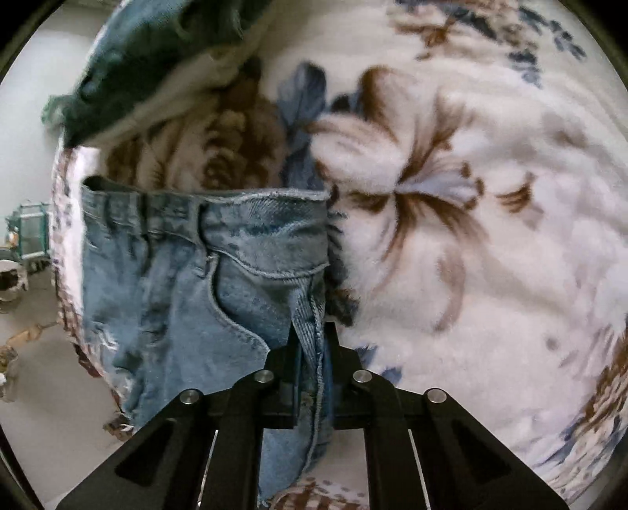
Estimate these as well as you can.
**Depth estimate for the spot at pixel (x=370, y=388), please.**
Along the camera's viewing axis, the spot at pixel (x=370, y=388) is 6.9 centimeters out.

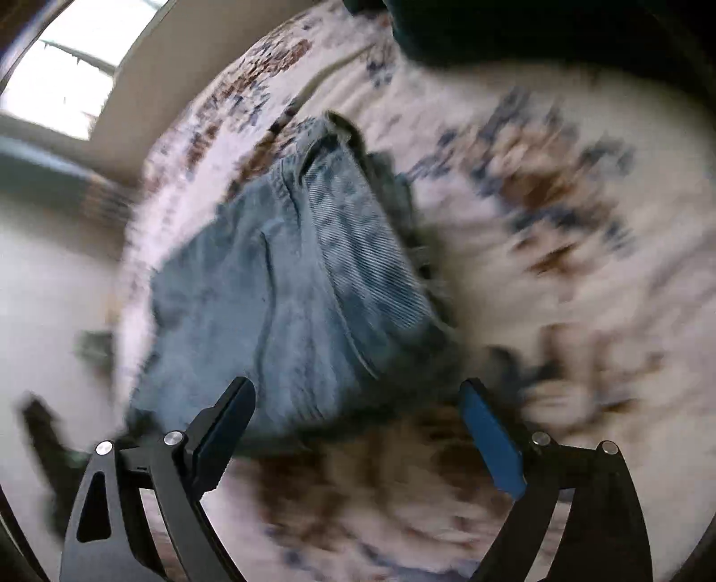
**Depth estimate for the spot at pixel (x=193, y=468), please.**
Along the camera's viewing axis, the spot at pixel (x=193, y=468) is 5.6 centimeters out.

